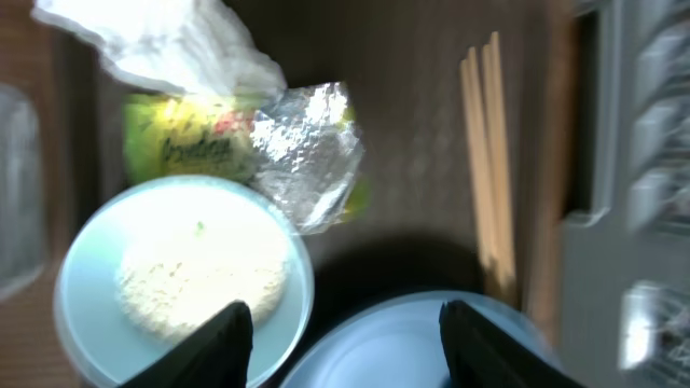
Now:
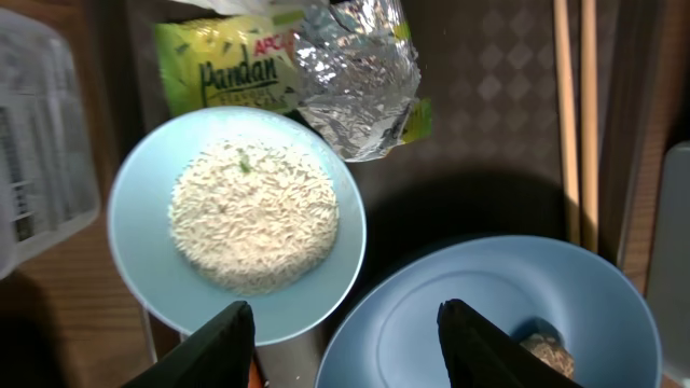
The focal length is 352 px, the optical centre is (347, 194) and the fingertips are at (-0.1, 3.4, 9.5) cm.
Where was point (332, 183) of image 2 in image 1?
[283, 242]
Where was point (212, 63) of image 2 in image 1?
[173, 139]
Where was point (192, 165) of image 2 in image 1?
[148, 229]
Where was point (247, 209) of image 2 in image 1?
[198, 269]
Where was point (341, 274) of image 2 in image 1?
[287, 327]
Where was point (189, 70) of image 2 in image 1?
[150, 145]
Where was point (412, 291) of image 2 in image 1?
[353, 345]
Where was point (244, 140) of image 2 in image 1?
[201, 205]
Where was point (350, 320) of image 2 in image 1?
[295, 373]
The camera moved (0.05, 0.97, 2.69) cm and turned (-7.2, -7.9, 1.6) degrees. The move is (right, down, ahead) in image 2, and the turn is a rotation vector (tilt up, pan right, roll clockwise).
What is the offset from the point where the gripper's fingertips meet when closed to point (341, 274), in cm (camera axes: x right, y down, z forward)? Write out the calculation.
Same point in image 1: (287, 327)
Lens distortion: small
Without the rotation = (287, 327) rotated by (7.2, 7.9, -1.6) degrees = (340, 278)
Shift in y = 278 - 274 = 4 px, too small to triangulate
Depth ≈ 18.3 cm
Right of the camera = (x - centre x) * depth / focal length = (341 - 347) * 18.3 / 352 = -0.3 cm
Down from the camera = (y - centre y) * depth / focal length = (274 - 194) * 18.3 / 352 = 4.2 cm
Offset = (right, down, depth) - fingertips = (-0.3, 4.2, 18.3) - (-0.1, 3.4, 9.5) = (-0.2, 0.8, 8.8) cm
Would closing now pinch that exact spot? no
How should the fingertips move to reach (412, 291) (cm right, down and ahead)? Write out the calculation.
Same point in image 1: (353, 345)
Lens distortion: small
Without the rotation = (353, 345) rotated by (7.2, 7.9, -1.6) degrees = (404, 296)
Shift in x = 404 - 412 = -8 px, too small to triangulate
Depth ≈ 22.1 cm
Right of the camera = (x - centre x) * depth / focal length = (412 - 347) * 22.1 / 352 = 4.1 cm
Down from the camera = (y - centre y) * depth / focal length = (291 - 194) * 22.1 / 352 = 6.1 cm
Offset = (right, down, depth) - fingertips = (4.1, 6.1, 22.1) - (-0.1, 3.4, 9.5) = (4.2, 2.7, 12.6) cm
Would closing now pinch that exact spot? no
